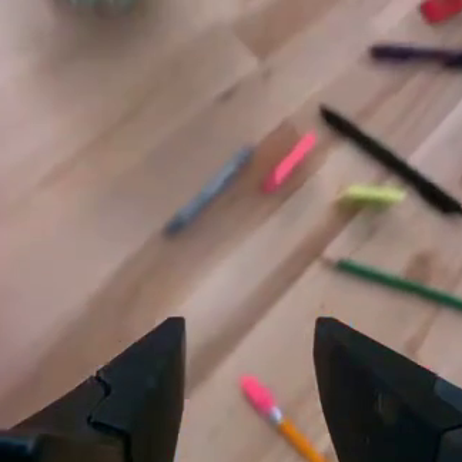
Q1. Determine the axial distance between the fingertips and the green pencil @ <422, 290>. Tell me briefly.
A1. Around 8.7in to go.

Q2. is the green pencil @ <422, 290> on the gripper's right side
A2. yes

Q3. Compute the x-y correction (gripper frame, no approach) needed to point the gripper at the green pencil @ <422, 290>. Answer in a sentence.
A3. Move the gripper 5.7in right and 3.3in down.

